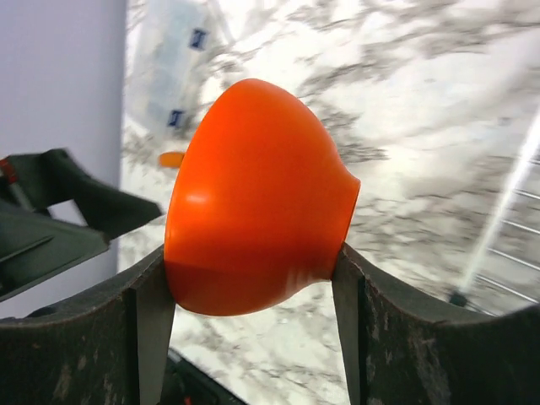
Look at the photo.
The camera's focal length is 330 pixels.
Which one is more distant from the lens: the spot at <417, 381> or the spot at <133, 251>?
spot at <133, 251>
Estimate the distance between the camera and the spot at <254, 138>. Give it in millimeters.
113
please estimate depth for the spot at <126, 349>
Give it in millimeters.
85
I want to know how far the spot at <124, 36> is from the camera. Give it in millimeters.
678
Estimate the camera's range to the spot at <298, 338>. Give it in millimeters.
423
How far away does the spot at <229, 163> sit from the point where this was shot (millimeters)?
109
